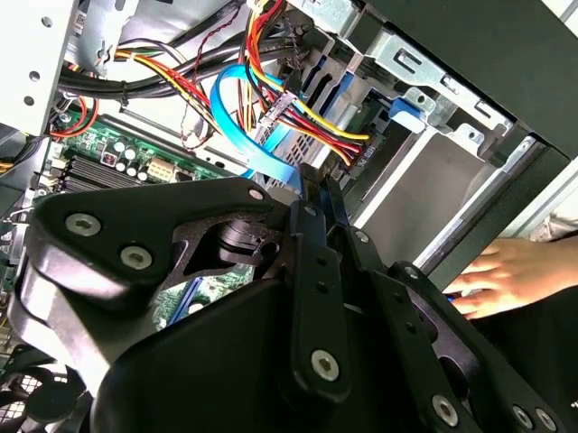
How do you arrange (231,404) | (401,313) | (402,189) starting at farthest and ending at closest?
1. (402,189)
2. (401,313)
3. (231,404)

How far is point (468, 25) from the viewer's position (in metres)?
0.132

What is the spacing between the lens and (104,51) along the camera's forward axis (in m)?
0.216

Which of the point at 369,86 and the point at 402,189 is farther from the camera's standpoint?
the point at 402,189

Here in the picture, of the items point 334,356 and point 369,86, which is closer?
point 334,356

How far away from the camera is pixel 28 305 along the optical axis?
0.244ft

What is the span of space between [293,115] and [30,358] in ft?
1.110

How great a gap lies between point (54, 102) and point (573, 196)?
0.539 metres

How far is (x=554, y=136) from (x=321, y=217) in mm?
126

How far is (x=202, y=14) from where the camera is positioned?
263mm

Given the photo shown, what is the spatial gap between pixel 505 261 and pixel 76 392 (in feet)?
1.536

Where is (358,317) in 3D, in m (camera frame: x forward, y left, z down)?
(0.092, -0.018, 0.027)

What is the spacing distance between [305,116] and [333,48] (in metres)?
0.099

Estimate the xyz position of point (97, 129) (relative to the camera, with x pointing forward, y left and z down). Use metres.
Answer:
(0.282, 0.152, -0.068)

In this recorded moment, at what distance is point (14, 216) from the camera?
11.27 inches

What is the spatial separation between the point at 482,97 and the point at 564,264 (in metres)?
0.373

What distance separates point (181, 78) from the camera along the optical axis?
21.7 centimetres

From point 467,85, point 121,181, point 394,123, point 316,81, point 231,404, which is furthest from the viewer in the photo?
point 121,181

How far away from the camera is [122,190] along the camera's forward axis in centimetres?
8.6

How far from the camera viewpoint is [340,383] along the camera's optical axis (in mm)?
63

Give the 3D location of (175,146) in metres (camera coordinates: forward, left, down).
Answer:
(0.306, 0.096, -0.059)

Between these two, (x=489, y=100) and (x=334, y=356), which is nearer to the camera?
(x=334, y=356)

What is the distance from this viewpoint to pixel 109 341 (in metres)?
0.065
